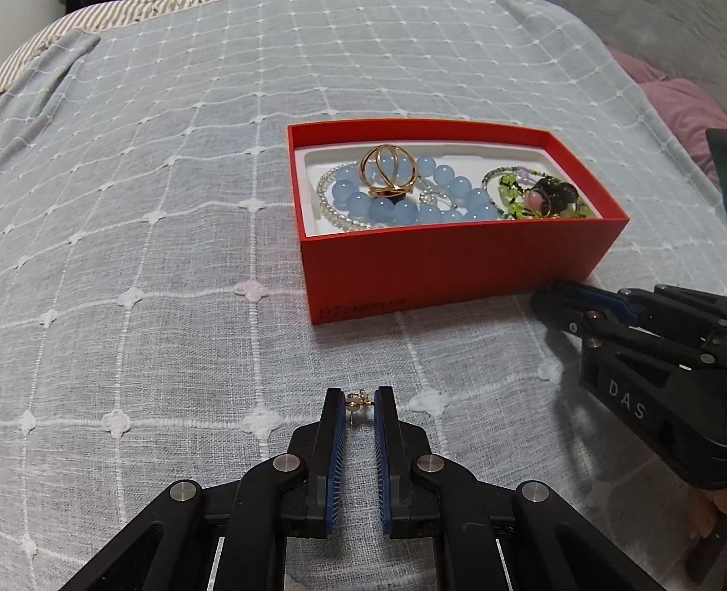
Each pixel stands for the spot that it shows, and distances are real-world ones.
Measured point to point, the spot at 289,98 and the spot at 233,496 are 14.2 inches apart.
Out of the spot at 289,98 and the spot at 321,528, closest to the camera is the spot at 321,528.
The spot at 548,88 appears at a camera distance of 17.1 inches.
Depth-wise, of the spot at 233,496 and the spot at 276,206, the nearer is the spot at 233,496.
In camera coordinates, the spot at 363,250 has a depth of 4.7 inches.
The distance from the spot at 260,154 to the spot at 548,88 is 21.2 inches.
